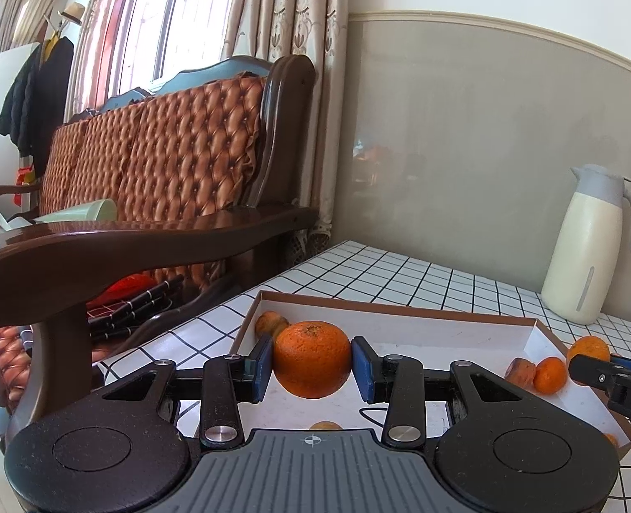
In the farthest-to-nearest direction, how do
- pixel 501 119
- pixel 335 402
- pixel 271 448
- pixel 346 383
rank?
pixel 501 119
pixel 346 383
pixel 335 402
pixel 271 448

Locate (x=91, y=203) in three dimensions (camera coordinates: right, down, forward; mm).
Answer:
(-622, -154, 701)

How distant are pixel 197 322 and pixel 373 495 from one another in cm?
30.6

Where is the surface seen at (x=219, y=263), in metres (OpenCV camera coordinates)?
(-0.178, 0.013, 0.565)

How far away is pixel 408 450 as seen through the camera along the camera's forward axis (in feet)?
0.18

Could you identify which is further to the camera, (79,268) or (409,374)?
(79,268)

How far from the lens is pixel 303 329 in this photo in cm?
13.1

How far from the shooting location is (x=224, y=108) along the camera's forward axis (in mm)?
590

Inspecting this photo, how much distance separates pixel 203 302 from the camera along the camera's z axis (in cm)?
50.9

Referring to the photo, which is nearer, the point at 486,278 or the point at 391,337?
the point at 391,337

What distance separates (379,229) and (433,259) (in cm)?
13.6

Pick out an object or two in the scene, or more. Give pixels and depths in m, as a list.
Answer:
- shallow white box (397, 320): 0.308 m
- brownish chunk (522, 372): 0.238 m
- checked tabletop (438, 279): 0.523 m
- small mandarin (550, 375): 0.225 m

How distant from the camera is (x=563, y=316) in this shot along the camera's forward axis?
401 millimetres

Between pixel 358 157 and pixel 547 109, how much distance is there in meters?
0.44

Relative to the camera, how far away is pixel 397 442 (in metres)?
0.06

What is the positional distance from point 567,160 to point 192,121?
80.9cm

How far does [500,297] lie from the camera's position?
0.47 m

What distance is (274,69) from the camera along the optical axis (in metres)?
0.54
